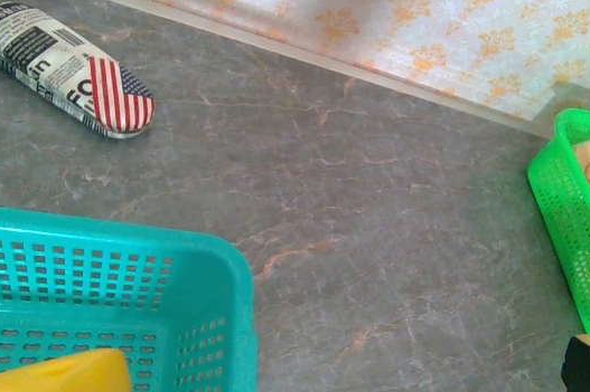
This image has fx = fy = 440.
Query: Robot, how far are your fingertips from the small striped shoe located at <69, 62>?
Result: 397 mm.
